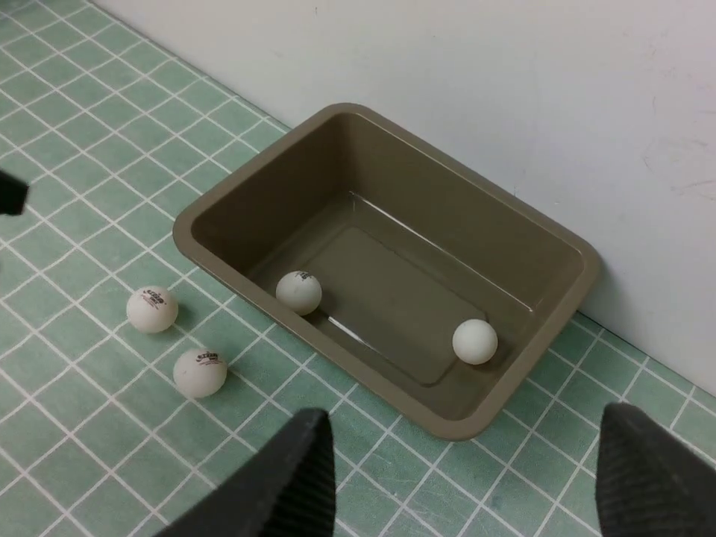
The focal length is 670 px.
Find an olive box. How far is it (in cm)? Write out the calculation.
Location: (274, 197)
Endpoints: (257, 155), (538, 359)
Size in the image = √((538 - 257)² + (359 - 155)²) = 347 px
True size ≈ 30.5 cm
Depth = focal length × true size / size in the image = 670 × 30.5 / 347 = 58.9 cm
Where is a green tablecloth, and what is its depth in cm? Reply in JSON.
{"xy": [66, 149], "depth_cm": 69.3}
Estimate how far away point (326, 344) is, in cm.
50.2
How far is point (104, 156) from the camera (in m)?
0.695
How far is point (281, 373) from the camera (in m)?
0.583
